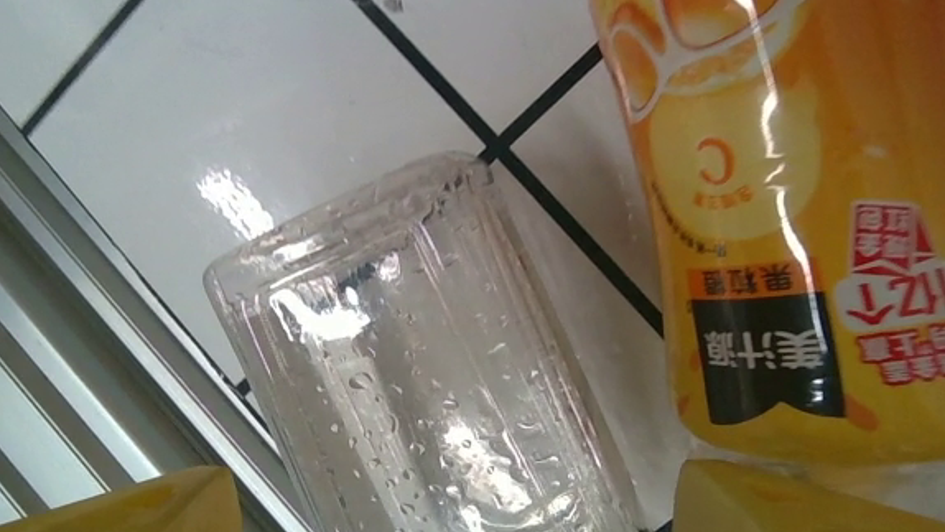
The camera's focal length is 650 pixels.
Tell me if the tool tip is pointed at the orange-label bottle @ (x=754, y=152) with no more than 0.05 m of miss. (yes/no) no
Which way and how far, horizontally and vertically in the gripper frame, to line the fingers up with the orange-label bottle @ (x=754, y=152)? right 0.046 m; up 0.042 m
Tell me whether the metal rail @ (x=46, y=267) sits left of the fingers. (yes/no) yes
